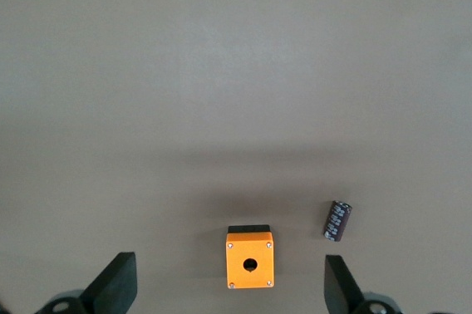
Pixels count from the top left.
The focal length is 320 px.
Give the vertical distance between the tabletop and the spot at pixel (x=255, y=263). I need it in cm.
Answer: About 4.8 centimeters
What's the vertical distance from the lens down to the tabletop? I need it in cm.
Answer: About 52.0 centimeters
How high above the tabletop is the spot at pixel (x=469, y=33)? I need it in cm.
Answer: About 0.0 centimeters
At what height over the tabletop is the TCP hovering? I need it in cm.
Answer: About 36.6 centimeters
